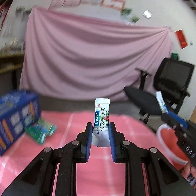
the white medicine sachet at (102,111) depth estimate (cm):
13.7
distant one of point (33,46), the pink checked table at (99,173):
point (33,46)
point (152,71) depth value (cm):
98.2
